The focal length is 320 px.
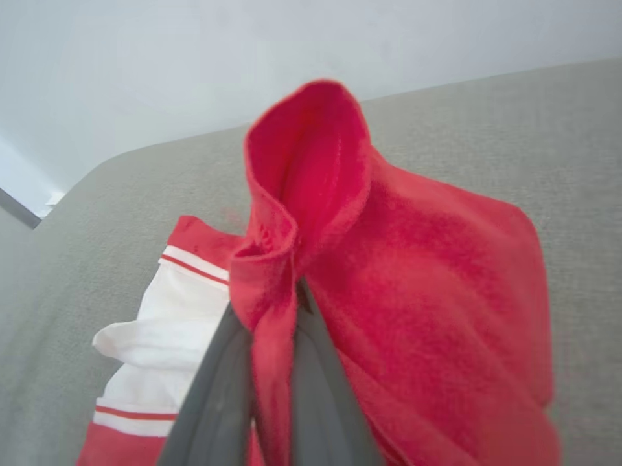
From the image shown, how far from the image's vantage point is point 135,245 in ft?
1.120

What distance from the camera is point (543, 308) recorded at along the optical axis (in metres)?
0.168

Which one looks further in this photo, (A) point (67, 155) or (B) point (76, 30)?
(A) point (67, 155)

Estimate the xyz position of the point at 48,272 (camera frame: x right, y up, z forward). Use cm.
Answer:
(-35.3, -5.2, 38.8)

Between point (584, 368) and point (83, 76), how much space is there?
2.917 feet

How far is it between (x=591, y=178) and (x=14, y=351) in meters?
0.541

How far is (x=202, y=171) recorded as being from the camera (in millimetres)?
413

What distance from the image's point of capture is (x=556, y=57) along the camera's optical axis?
449mm

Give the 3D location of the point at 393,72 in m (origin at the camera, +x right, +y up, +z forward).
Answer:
(0.122, 0.243, 0.511)

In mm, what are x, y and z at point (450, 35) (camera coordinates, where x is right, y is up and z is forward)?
(186, 266, 462)

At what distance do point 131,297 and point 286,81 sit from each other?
44.2 cm

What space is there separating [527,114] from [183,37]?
53.8 centimetres

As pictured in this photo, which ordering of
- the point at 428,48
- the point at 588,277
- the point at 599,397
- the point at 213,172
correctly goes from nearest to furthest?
the point at 599,397, the point at 588,277, the point at 213,172, the point at 428,48

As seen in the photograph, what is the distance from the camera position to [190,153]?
48.5cm

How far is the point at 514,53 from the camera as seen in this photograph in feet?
1.503

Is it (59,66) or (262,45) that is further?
(59,66)

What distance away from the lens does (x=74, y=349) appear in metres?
0.272

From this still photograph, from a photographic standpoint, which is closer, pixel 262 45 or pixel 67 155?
pixel 262 45

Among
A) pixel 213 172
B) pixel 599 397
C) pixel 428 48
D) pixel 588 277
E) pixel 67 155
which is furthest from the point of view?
pixel 67 155

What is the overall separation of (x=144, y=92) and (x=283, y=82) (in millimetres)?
309

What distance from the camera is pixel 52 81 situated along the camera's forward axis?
2.239 ft

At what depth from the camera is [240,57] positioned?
55.2 cm

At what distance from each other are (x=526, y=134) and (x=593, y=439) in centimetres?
21.1
